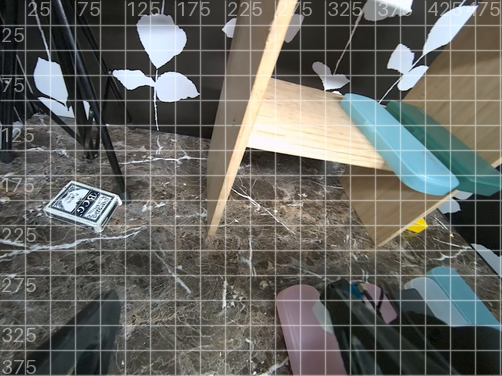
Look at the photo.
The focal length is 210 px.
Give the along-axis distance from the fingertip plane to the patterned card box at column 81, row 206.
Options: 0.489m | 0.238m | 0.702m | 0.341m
0.238m
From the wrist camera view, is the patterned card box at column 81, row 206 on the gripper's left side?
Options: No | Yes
Yes
